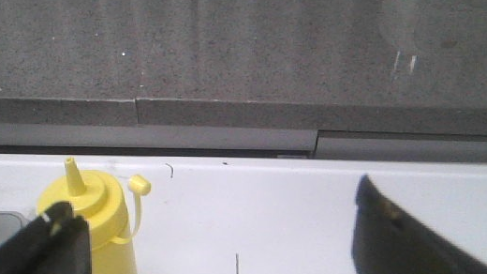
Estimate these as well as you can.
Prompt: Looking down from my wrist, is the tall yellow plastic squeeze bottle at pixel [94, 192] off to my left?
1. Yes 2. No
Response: 1. Yes

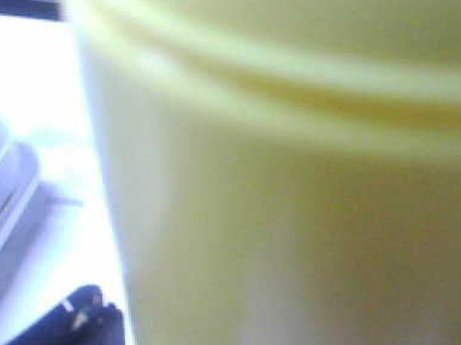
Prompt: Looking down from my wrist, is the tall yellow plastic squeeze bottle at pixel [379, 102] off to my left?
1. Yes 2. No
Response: 2. No

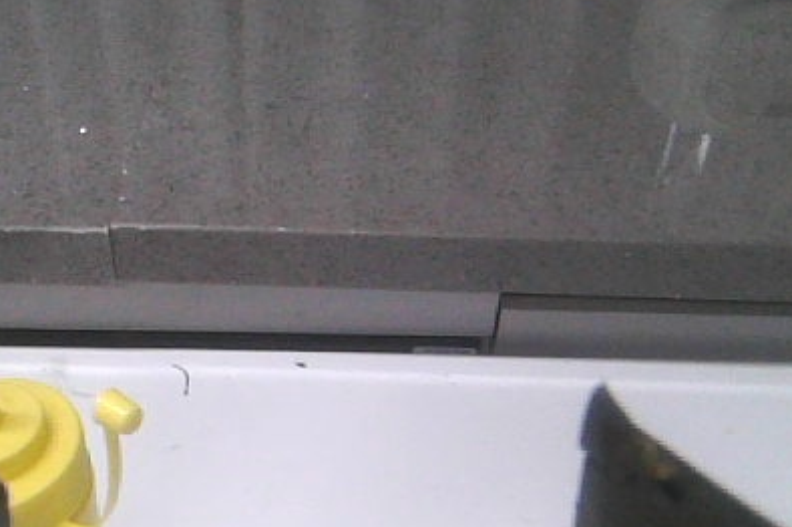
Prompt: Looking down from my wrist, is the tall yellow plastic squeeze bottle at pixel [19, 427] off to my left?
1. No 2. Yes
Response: 2. Yes

